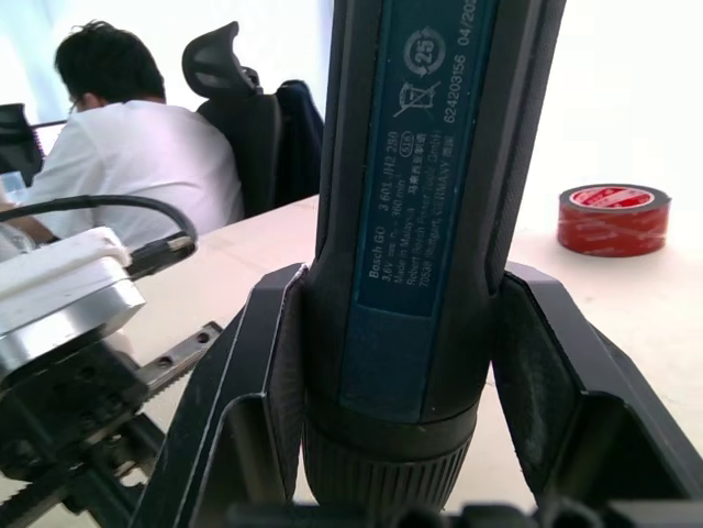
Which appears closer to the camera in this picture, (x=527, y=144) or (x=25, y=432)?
(x=527, y=144)

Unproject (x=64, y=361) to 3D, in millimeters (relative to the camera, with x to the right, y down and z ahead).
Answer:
(-91, 32, 135)

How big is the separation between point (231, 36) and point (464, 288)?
3.201 feet

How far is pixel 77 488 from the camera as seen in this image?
0.457 feet

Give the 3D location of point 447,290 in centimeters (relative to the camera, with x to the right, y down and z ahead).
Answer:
(1.6, 0.5, 7.1)

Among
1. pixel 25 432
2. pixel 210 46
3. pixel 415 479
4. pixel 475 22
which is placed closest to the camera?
pixel 475 22

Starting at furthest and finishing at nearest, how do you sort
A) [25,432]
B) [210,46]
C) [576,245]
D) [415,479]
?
[210,46], [576,245], [25,432], [415,479]

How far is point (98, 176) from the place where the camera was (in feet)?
2.758

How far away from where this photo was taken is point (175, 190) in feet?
2.882

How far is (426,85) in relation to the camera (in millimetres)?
63

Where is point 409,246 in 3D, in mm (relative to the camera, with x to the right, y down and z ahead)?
(9, -2, 70)

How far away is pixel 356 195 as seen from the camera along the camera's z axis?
0.070 meters

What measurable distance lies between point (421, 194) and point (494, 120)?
1.5cm

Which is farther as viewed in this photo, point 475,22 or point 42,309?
point 42,309

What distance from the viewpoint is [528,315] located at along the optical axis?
6.9 cm

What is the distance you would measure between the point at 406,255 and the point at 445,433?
0.037 meters

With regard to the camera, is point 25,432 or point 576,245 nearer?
point 25,432

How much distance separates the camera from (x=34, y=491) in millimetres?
135

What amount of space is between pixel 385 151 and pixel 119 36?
3.594ft

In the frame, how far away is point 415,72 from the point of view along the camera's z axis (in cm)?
6.3

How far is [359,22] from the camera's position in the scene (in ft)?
0.205

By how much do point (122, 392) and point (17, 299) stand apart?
0.053 m

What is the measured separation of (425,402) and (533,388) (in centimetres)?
2.0
